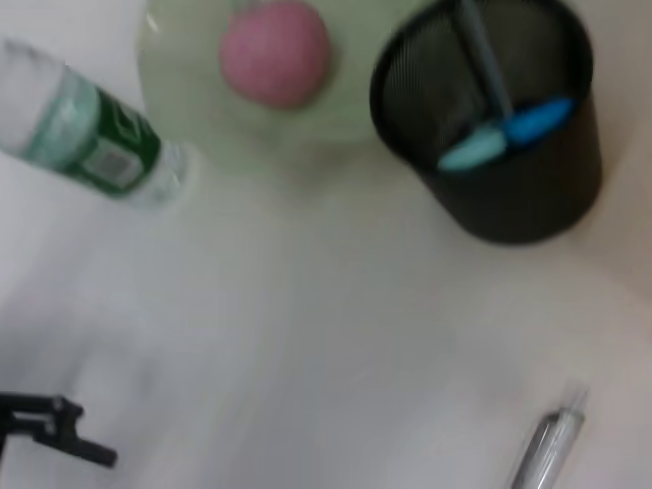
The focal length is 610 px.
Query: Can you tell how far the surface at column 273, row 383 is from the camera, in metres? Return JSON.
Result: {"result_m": 0.345}
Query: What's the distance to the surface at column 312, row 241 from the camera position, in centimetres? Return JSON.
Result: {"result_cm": 36.1}
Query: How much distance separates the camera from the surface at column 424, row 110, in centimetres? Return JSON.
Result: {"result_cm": 28.1}
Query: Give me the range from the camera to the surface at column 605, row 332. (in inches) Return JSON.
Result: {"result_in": 11.1}
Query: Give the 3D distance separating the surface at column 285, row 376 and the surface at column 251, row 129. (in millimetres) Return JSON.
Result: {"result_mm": 152}
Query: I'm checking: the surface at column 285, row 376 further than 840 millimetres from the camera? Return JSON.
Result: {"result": false}
